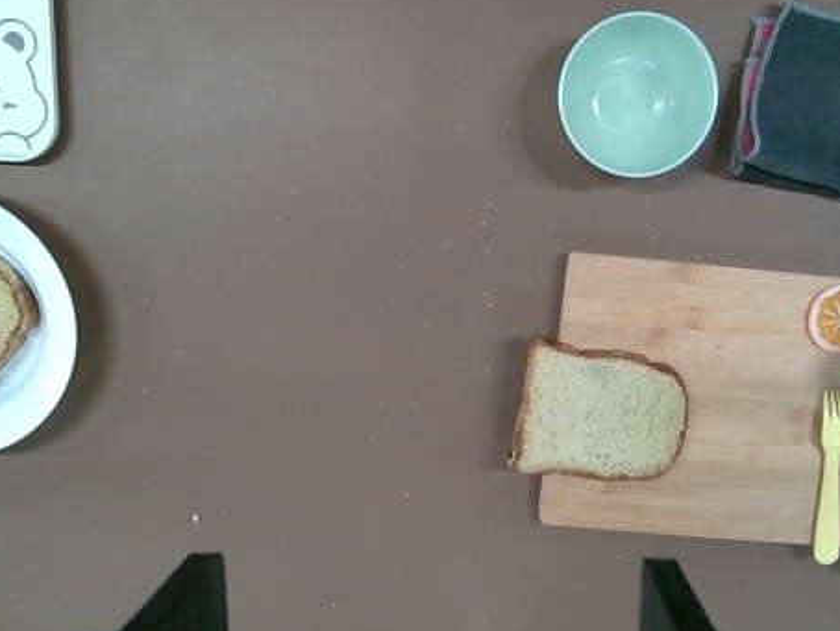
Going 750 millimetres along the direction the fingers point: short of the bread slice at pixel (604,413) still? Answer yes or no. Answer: no
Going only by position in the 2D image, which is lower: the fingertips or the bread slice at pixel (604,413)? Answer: In the 2D image, the fingertips appear lower than the bread slice at pixel (604,413).
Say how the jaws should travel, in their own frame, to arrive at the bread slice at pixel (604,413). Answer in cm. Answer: Move the gripper 11.1 centimetres right, 7.0 centimetres down and 42.3 centimetres forward.
